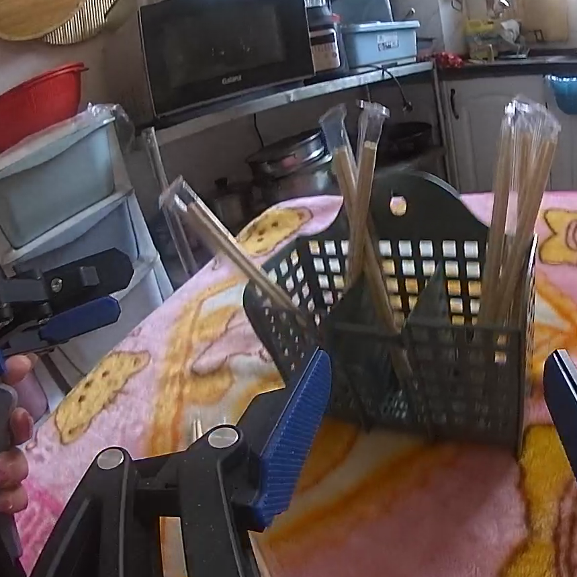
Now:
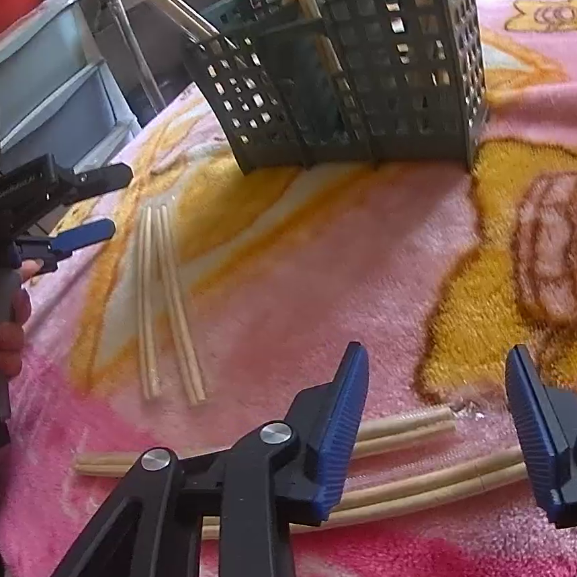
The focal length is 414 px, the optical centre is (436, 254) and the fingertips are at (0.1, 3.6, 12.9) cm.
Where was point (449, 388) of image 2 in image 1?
out of view
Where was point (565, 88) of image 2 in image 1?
out of view
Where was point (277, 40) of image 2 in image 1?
[349, 334]
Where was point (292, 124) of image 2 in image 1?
[356, 397]
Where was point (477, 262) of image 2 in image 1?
[527, 553]
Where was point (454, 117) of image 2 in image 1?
[511, 421]
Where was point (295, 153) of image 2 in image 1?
[356, 417]
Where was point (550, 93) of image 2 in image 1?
out of view
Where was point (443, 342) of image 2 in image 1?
out of view
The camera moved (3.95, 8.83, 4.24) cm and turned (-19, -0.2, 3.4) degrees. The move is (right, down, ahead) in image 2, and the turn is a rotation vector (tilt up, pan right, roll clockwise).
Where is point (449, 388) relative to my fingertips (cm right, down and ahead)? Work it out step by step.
Match in image 1: out of view, so can't triangulate
Estimated depth ≈ 13.9 cm
Right of the camera ≈ 0.4 cm
Down from the camera ≈ 4.7 cm
From the fingertips = (right, down, depth) - fingertips = (0.4, 4.7, 13.9) - (0.1, 3.6, 12.9) = (0.3, 1.1, 1.0) cm
Would the fingertips close on that exact spot? maybe
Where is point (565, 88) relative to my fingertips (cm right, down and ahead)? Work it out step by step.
Match in image 1: out of view, so can't triangulate
Estimated depth ≈ 25.0 cm
Right of the camera ≈ 8.6 cm
Down from the camera ≈ -11.1 cm
From the fingertips = (right, down, depth) - fingertips = (8.6, -11.1, 25.0) - (0.1, 3.6, 12.9) = (8.5, -14.7, 12.1) cm
Would the fingertips close on that exact spot? no
